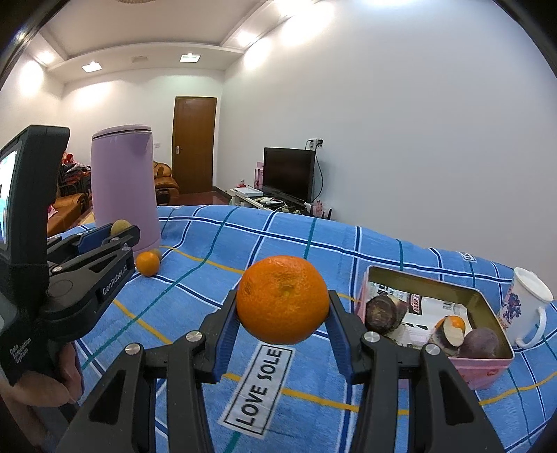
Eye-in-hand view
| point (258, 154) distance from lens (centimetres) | 263.7 |
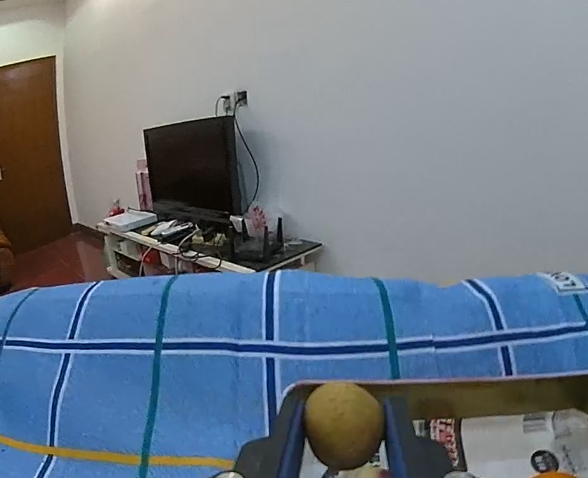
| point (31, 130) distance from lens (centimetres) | 337.1 |
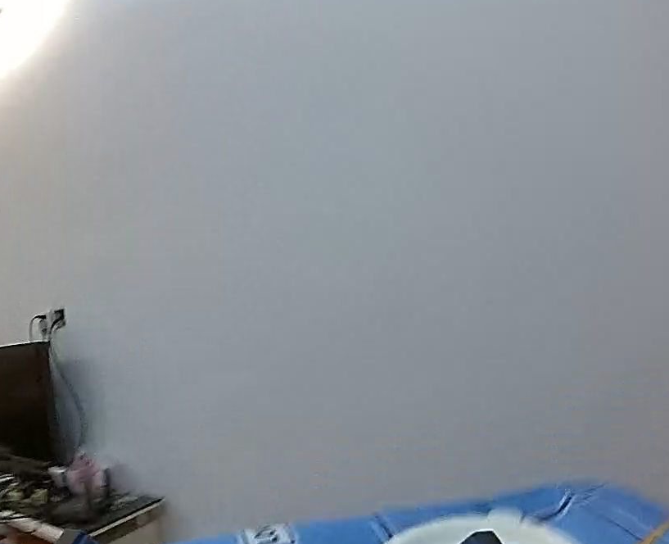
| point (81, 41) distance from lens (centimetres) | 170.1 |
